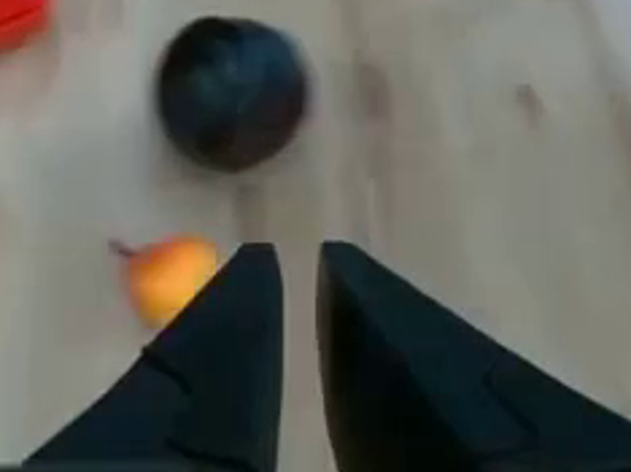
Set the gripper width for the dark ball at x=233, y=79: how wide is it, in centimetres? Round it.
5
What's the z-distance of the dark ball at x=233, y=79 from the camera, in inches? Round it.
12
